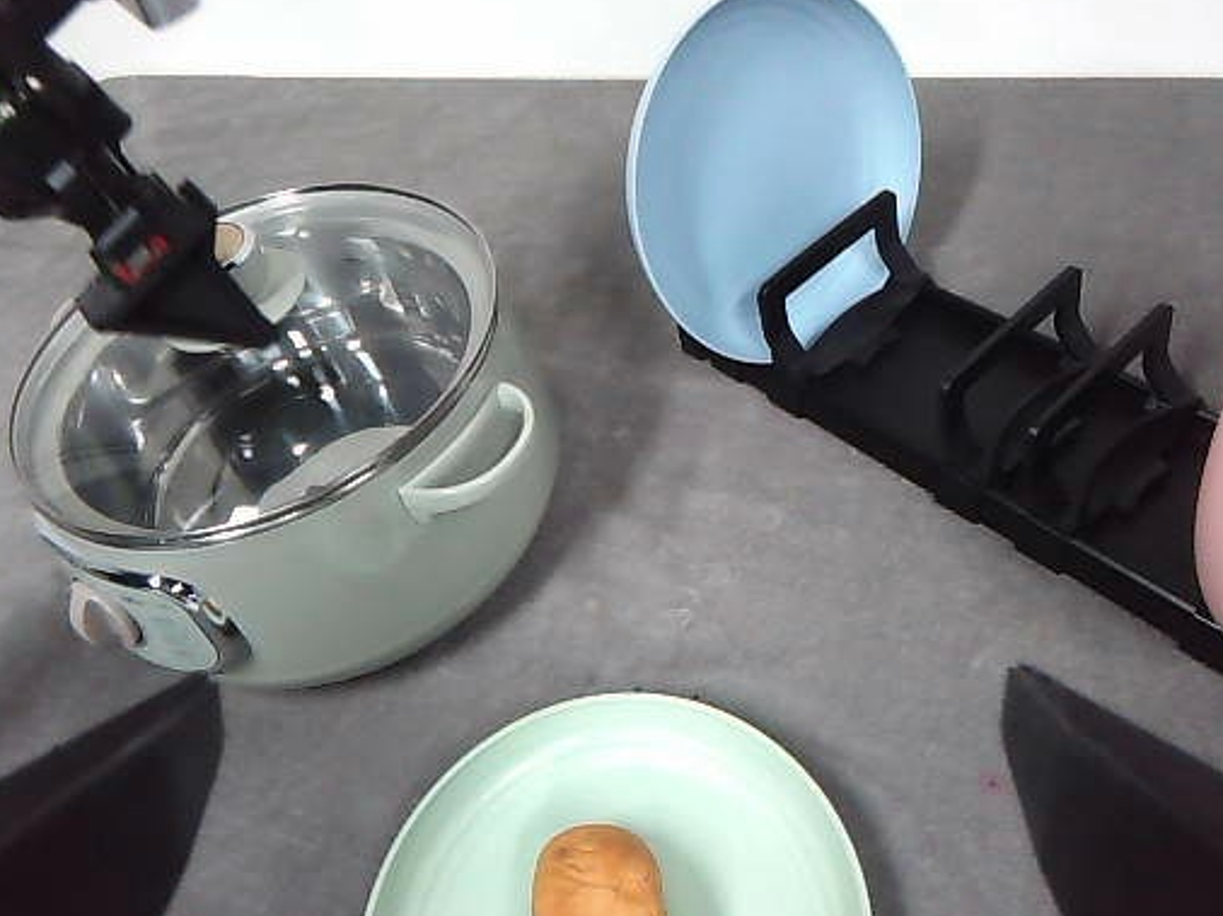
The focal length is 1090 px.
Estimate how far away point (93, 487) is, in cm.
52.2
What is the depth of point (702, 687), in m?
0.511
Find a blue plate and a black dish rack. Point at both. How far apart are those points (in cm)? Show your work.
Blue plate: pixel (777, 119), depth ≈ 60.0 cm
Black dish rack: pixel (1018, 387), depth ≈ 57.3 cm
Offset in the image plane ≈ 19.2 cm
Depth offset = 60.0 - 57.3 = 2.7 cm
Total distance = √(offset in the image plane² + depth offset²) = √(19.2² + 2.7²) = 19.4 cm
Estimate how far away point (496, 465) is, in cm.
49.8
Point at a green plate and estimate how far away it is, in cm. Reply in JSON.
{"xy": [762, 871], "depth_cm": 44.3}
